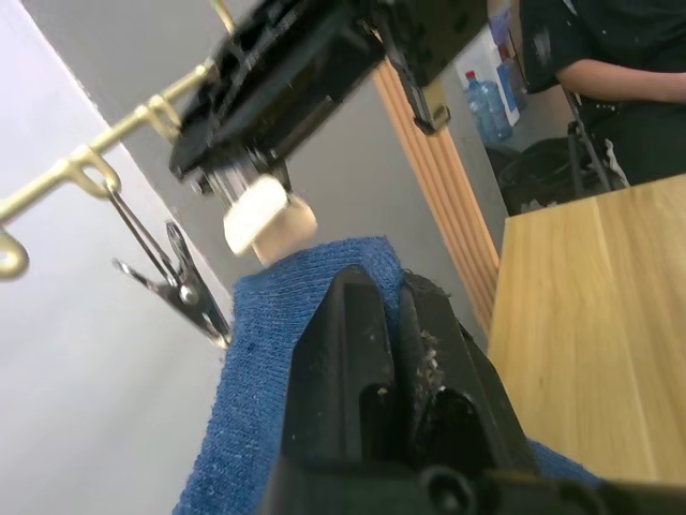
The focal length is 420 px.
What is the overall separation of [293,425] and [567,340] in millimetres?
342

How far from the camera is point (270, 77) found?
0.367 feet

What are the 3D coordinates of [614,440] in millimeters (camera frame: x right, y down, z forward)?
(172, 116, 261)

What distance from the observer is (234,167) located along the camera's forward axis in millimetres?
123

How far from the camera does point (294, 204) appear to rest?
0.129 m

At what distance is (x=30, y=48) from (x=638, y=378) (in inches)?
36.28

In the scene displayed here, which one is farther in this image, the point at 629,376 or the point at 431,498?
the point at 629,376

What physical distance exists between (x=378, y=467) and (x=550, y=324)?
358mm

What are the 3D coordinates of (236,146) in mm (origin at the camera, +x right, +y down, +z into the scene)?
(-30, -31, 117)

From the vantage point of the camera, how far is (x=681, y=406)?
25.5cm

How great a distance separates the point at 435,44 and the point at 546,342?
1.002 ft

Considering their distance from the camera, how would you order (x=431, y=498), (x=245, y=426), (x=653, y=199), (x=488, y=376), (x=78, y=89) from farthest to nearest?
(x=78, y=89)
(x=653, y=199)
(x=245, y=426)
(x=488, y=376)
(x=431, y=498)

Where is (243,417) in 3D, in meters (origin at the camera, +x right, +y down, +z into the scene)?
(-0.025, 0.040, 0.104)

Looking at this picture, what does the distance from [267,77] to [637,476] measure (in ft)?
0.951

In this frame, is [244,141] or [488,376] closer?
[488,376]

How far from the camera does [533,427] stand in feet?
0.979

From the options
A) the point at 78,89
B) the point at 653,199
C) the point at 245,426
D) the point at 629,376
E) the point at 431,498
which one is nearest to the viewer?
the point at 431,498

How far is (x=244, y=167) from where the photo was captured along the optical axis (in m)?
0.122

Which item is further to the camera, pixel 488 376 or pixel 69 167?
pixel 69 167

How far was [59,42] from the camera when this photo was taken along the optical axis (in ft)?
2.250

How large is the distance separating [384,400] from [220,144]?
0.086 m

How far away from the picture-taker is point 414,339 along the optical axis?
71 millimetres

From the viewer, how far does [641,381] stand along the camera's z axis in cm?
28.0
